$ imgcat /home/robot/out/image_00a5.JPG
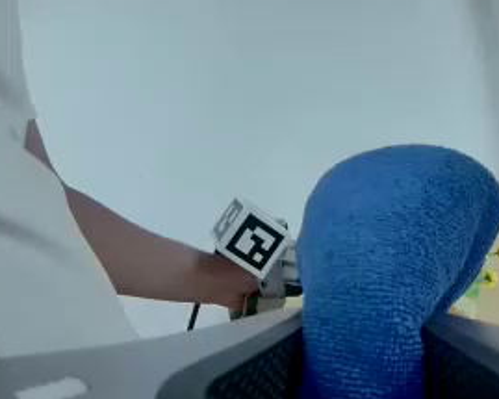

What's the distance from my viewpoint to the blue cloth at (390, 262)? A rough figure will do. 75 mm, roughly.
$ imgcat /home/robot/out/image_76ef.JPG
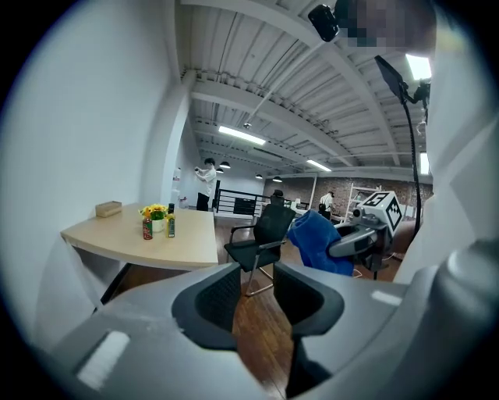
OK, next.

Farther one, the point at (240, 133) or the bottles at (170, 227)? The point at (240, 133) is deeper.
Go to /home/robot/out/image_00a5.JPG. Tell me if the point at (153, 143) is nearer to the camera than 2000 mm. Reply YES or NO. YES
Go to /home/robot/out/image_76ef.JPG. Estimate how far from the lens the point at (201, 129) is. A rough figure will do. The camera is 3474 mm from the point at (201, 129).
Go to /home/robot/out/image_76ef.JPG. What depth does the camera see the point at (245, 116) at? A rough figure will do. Close to 2610 mm.
